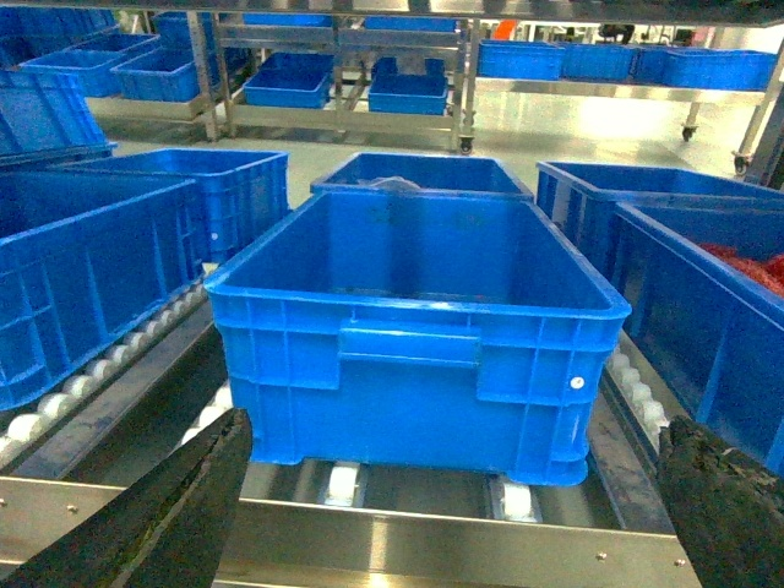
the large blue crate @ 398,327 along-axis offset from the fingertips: 0.22 metres
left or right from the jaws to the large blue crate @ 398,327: Left
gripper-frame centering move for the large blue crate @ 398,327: 0.01 metres left and 0.12 metres down
